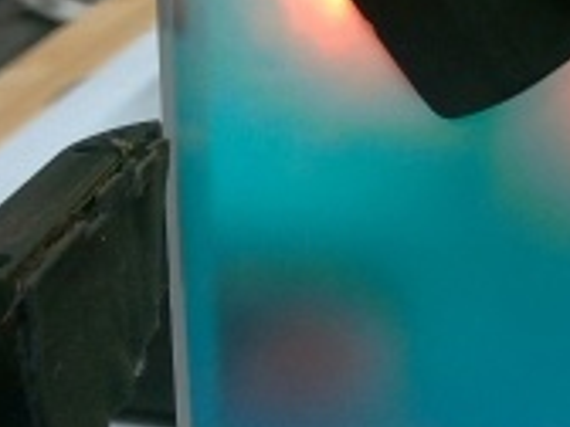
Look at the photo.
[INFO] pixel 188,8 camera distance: 3.4 inches.
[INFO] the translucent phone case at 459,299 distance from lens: 3.4 inches.
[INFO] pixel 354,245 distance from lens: 3.5 inches.
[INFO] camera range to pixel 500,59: 2.9 inches.
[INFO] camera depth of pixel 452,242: 3.4 inches.
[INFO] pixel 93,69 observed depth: 18.1 inches.
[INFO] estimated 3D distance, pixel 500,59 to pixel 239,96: 1.2 inches.
